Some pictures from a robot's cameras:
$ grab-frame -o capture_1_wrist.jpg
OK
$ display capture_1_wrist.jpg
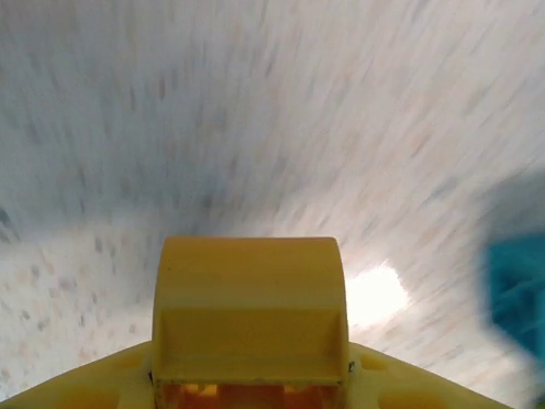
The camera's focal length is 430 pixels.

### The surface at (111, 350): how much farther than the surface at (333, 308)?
approximately 0.069m

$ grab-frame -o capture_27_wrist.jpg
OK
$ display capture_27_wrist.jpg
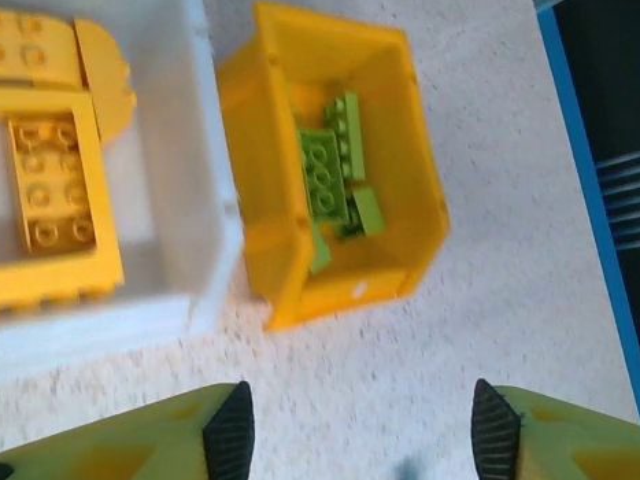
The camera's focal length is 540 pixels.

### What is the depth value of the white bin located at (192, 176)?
approximately 0.268m

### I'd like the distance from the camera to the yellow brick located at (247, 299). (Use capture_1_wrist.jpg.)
approximately 0.068m

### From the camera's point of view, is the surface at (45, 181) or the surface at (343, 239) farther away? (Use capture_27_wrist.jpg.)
the surface at (343, 239)

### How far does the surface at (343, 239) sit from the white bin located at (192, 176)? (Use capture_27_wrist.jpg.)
approximately 0.139m

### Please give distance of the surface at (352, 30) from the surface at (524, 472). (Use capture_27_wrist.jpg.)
approximately 0.303m

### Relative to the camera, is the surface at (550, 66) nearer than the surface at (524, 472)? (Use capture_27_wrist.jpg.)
no

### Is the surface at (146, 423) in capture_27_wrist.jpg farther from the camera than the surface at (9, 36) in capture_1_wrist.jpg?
no

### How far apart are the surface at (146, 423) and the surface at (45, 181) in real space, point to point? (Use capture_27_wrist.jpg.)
approximately 0.218m

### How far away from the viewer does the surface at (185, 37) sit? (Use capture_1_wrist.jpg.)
approximately 0.117m

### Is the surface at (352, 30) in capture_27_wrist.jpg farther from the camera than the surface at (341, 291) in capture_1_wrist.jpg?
yes

